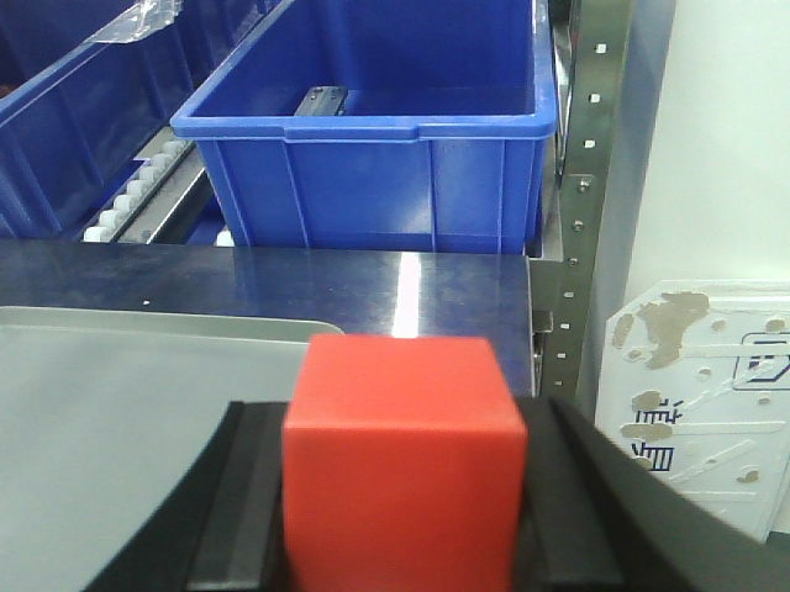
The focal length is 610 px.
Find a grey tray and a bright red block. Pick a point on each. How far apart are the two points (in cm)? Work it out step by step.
Grey tray: pixel (98, 406), depth ≈ 44.1 cm
Bright red block: pixel (403, 469), depth ≈ 8.3 cm
Difference in the image plane ≈ 22.3 cm
Depth difference = 44.1 - 8.3 = 35.8 cm
Distance = √(difference in the image plane² + depth difference²) = √(22.3² + 35.8²) = 42.2 cm
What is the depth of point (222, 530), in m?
0.079
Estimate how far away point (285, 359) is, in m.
0.473
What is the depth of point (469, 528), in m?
0.087
